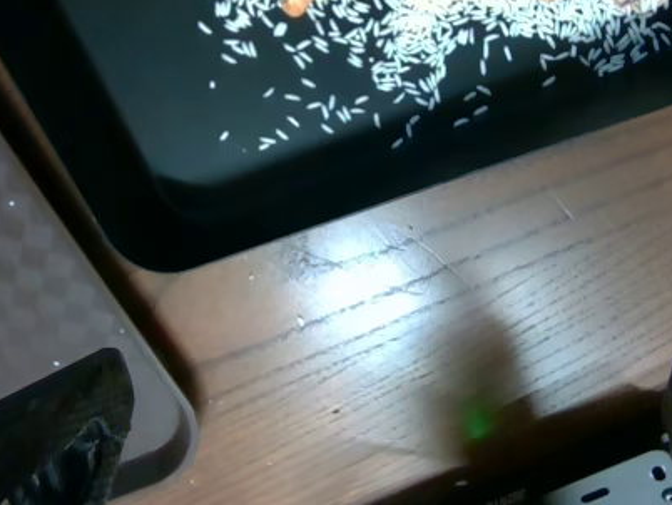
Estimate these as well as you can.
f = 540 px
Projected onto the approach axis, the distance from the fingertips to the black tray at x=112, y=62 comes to 6 in.
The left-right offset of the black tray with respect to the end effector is 5 in left.
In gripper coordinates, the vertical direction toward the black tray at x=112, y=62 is up.
